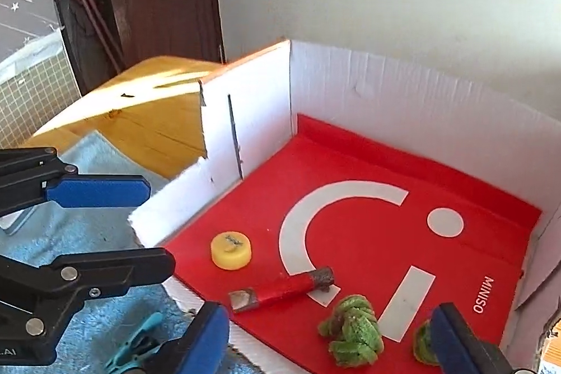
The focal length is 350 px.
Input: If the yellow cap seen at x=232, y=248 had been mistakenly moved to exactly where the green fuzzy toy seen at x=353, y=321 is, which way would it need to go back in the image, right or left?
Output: left
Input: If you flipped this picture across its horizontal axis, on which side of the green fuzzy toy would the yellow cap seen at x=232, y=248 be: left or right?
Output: left
